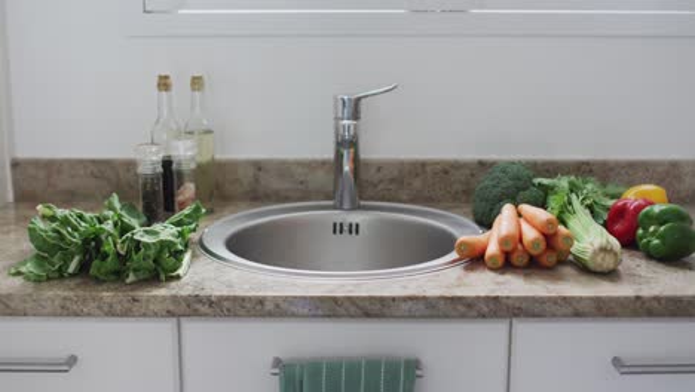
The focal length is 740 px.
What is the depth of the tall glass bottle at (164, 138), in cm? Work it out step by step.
Edges: (166, 74), (166, 215)
Physical size ~ 33.6 cm
Size in pixels = 215 - 74 = 141 px
Distance = focal length * physical size / size in pixels = 740 * 33.6 / 141 = 176.3 cm
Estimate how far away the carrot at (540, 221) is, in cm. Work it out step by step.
Edges: (520, 204), (556, 231)
Physical size ~ 8.0 cm
Size in pixels = sqrt((556 - 520)**2 + (231 - 204)**2) = 45 px
Distance = focal length * physical size / size in pixels = 740 * 8.0 / 45 = 131.6 cm
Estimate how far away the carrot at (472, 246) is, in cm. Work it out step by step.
Edges: (454, 250), (488, 243)
Physical size ~ 6.3 cm
Size in pixels = sqrt((488 - 454)**2 + (250 - 243)**2) = 35 px
Distance = focal length * physical size / size in pixels = 740 * 6.3 / 35 = 133.2 cm
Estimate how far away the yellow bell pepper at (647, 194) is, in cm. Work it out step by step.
Edges: (622, 194), (668, 201)
Physical size ~ 10.2 cm
Size in pixels = sqrt((668 - 622)**2 + (201 - 194)**2) = 47 px
Distance = focal length * physical size / size in pixels = 740 * 10.2 / 47 = 160.6 cm
